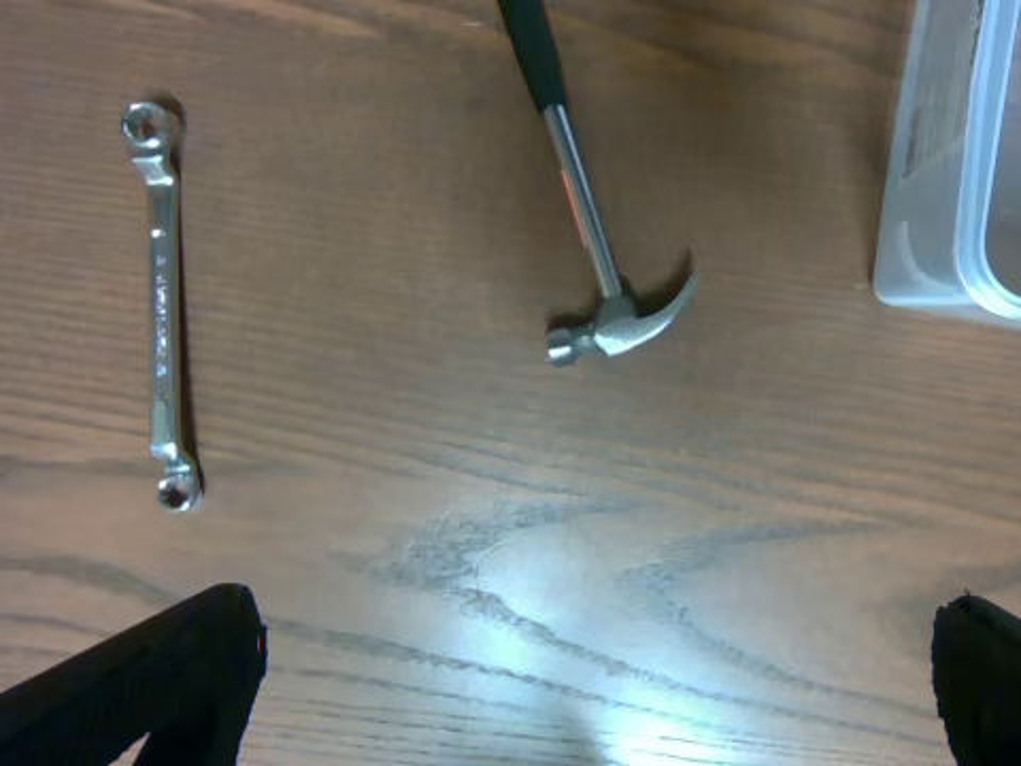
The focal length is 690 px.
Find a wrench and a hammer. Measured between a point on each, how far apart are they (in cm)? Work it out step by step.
Wrench: at (154, 130), depth ~ 28.1 cm
Hammer: at (617, 330), depth ~ 27.6 cm
Gap in the image plane ~ 20.8 cm
Depth gap = 28.1 - 27.6 = 0.5 cm
Distance = sqrt(gap in the image plane**2 + depth gap**2) = sqrt(20.8**2 + 0.5**2) = 20.8 cm
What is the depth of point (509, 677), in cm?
29.0
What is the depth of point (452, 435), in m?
0.289
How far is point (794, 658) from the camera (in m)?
0.291
